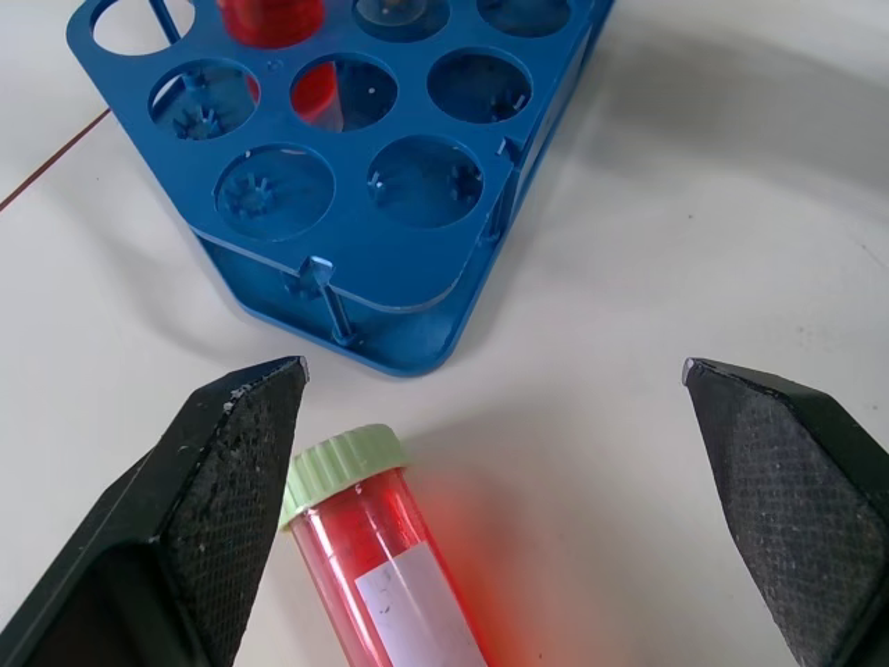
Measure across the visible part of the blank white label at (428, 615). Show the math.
Physical span ≈ 1.9 cm
Edge pixels: (381, 638), (456, 603)
Span in pixels = √((456 − 381)² + (638 − 603)²) = 83 px
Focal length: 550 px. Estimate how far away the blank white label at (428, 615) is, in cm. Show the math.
Distance from the camera = focal length × physical span ÷ span in pixels = 550 × 1.9 ÷ 83 = 12.6 cm
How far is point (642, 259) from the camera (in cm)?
18.6
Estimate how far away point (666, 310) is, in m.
0.178
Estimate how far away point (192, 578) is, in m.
0.060
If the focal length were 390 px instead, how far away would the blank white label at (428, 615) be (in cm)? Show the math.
Distance from the camera = focal length × physical span ÷ span in pixels = 390 × 1.9 ÷ 83 = 8.9 cm
